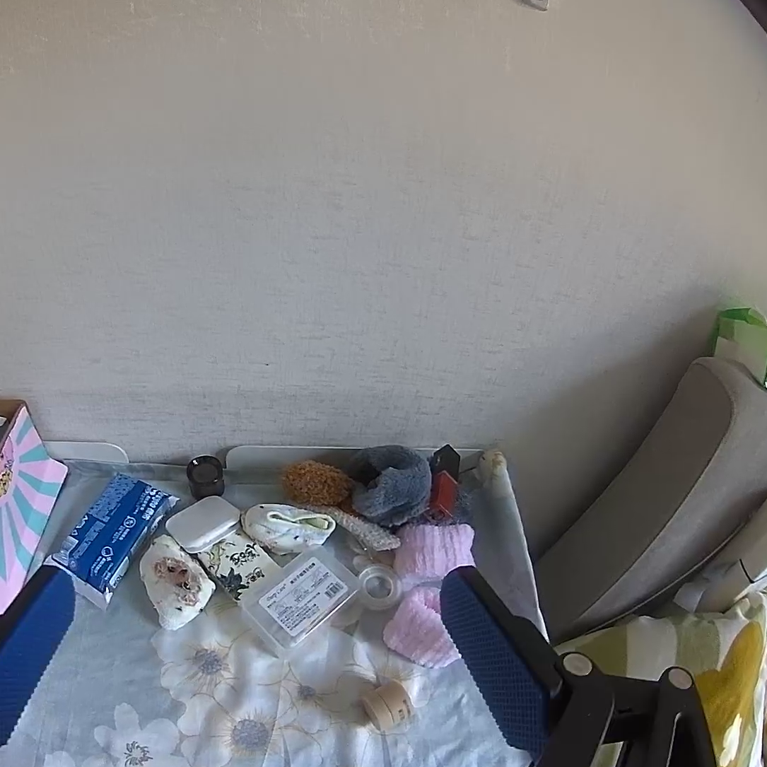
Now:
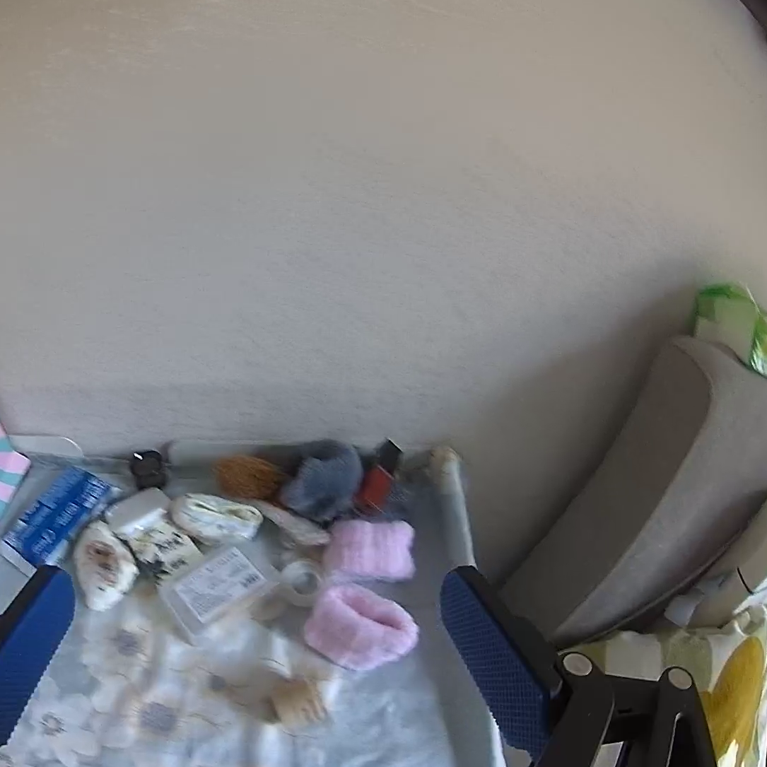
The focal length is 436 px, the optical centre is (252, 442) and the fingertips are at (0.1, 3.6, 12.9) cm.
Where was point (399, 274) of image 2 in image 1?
[476, 289]
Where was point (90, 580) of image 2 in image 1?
[165, 599]
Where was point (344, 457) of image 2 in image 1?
[418, 465]
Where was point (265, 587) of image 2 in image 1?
[347, 595]
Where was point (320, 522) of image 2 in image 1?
[390, 527]
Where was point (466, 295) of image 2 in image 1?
[530, 312]
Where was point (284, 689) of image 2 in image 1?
[375, 692]
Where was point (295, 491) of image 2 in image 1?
[375, 500]
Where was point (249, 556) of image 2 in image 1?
[329, 565]
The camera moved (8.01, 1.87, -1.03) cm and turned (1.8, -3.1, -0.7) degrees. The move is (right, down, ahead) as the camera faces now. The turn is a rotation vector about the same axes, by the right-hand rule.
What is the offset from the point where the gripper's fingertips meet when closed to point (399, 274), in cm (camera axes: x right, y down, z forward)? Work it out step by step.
Match in image 1: (476, 289)
Lens distortion: too large to triangulate
Depth ≈ 28.1 cm
Right of the camera ≈ 10.5 cm
Down from the camera ≈ -11.9 cm
Offset = (right, down, depth) - fingertips = (10.5, -11.9, 28.1) - (0.1, 3.6, 12.9) = (10.4, -15.5, 15.2) cm
Between the fingers? no
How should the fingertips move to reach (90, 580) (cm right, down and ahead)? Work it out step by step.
Match in image 1: (165, 599)
Lens distortion: too large to triangulate
Depth ≈ 33.8 cm
Right of the camera ≈ -13.7 cm
Down from the camera ≈ 11.7 cm
Offset = (right, down, depth) - fingertips = (-13.7, 11.7, 33.8) - (0.1, 3.6, 12.9) = (-13.8, 8.1, 20.9) cm
Between the fingers? no
